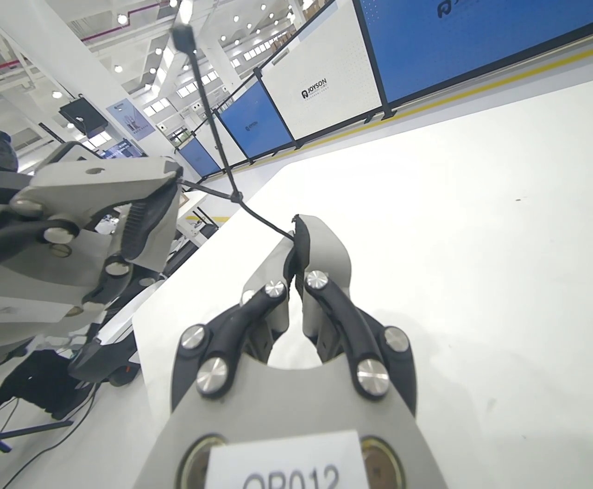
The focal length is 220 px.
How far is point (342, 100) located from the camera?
226.3 centimetres

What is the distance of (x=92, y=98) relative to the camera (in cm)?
323.5

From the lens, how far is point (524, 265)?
160 millimetres

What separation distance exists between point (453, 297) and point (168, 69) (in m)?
6.596

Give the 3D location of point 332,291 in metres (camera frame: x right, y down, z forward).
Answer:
(0.013, 0.023, 0.083)

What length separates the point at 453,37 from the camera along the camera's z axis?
1519 millimetres

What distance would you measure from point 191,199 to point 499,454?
1.734 metres

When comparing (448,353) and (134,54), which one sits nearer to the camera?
(448,353)

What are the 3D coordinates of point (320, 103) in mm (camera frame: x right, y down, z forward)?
(235, -1507, 2416)

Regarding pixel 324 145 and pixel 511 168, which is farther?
pixel 324 145

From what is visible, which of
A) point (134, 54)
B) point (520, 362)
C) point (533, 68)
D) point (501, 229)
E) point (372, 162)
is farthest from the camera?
point (134, 54)

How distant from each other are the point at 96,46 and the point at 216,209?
436.9 centimetres

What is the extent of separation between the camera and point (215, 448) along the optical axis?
46mm

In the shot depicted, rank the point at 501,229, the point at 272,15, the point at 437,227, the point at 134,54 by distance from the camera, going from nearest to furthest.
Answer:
the point at 501,229, the point at 437,227, the point at 134,54, the point at 272,15

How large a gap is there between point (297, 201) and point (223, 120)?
379.7 cm

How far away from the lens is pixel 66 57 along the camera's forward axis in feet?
9.596

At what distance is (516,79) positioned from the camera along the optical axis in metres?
1.371

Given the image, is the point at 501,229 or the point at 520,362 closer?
the point at 520,362

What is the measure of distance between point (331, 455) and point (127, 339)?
5.741ft

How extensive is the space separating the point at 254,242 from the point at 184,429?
369mm

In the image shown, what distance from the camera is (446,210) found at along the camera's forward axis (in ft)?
0.766

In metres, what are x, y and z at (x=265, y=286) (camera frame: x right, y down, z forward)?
(-0.014, 0.023, 0.087)

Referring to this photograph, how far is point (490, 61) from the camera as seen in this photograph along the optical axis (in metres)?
1.500
